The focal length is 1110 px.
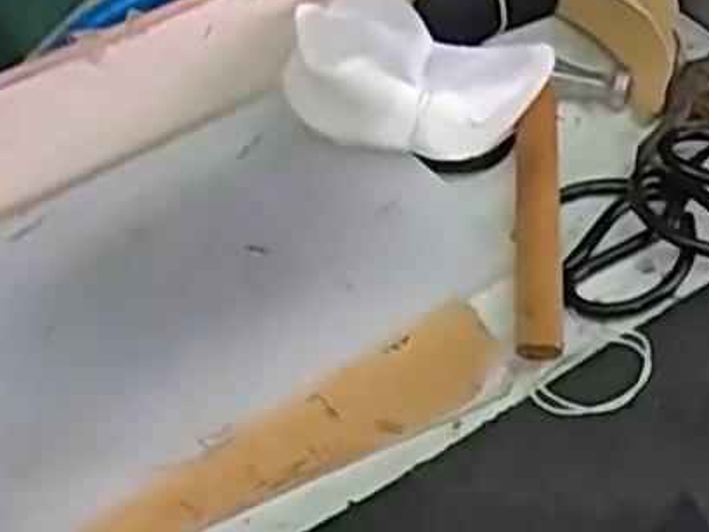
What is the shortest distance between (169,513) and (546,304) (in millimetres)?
212

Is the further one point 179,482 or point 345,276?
point 345,276

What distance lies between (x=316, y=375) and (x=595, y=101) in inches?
10.80

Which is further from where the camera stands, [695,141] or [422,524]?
[695,141]

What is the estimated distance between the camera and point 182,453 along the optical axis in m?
0.564

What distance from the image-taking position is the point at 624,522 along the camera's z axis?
48.7 centimetres

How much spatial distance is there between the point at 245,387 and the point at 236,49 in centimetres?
23.3

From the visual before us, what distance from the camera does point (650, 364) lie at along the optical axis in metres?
0.553

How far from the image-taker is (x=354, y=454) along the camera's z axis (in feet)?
1.845

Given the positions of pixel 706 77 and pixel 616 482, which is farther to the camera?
pixel 706 77

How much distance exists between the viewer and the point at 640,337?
1.855 ft

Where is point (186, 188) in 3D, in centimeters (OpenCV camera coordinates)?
(-8.9, -4.2, 64.7)

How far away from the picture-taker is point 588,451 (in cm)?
51.9

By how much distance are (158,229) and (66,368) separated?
0.283ft

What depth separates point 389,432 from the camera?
1.851 ft

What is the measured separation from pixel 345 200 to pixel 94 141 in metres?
0.163

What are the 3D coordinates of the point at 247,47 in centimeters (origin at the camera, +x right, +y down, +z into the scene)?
(-6.2, -13.2, 71.7)

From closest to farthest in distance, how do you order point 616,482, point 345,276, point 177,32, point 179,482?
point 616,482 → point 179,482 → point 345,276 → point 177,32

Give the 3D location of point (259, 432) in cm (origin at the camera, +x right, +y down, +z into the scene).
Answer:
(-4.6, 8.4, 57.3)

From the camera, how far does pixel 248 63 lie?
72.3cm

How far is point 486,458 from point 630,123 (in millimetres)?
282

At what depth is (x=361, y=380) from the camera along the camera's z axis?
59.4 cm

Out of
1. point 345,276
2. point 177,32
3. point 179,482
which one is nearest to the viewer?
point 179,482
